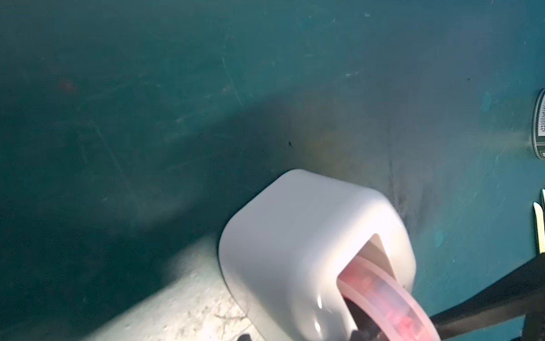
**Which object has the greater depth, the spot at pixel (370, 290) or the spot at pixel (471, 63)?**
spot at pixel (471, 63)

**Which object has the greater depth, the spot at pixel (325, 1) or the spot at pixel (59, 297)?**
spot at pixel (325, 1)

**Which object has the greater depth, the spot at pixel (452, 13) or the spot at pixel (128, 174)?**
spot at pixel (452, 13)

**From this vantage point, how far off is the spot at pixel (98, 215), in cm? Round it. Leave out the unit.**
10

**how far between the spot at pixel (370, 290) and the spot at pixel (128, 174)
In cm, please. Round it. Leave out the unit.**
9

